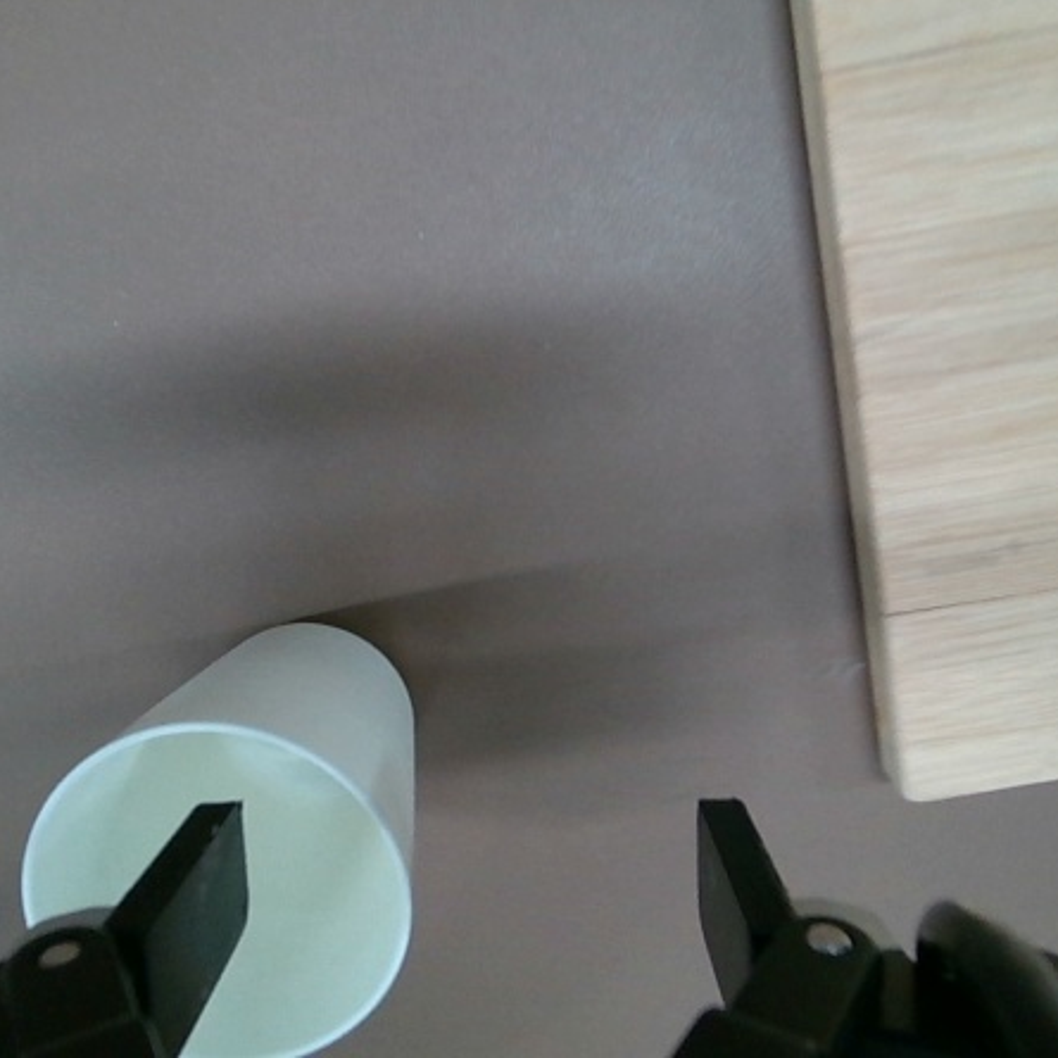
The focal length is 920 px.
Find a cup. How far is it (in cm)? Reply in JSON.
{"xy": [293, 726], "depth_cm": 17.7}
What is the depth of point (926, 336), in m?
0.216
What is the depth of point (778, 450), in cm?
23.8
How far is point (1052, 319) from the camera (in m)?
0.215
